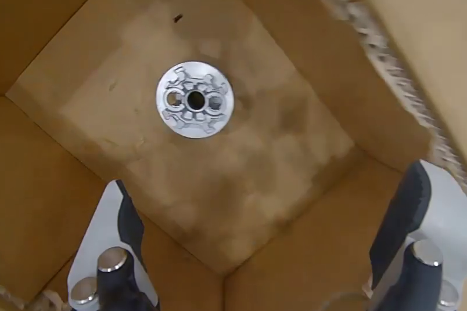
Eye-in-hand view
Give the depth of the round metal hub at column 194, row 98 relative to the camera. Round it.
Approx. 23 centimeters
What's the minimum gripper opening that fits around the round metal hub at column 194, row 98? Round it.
Approx. 6 centimeters
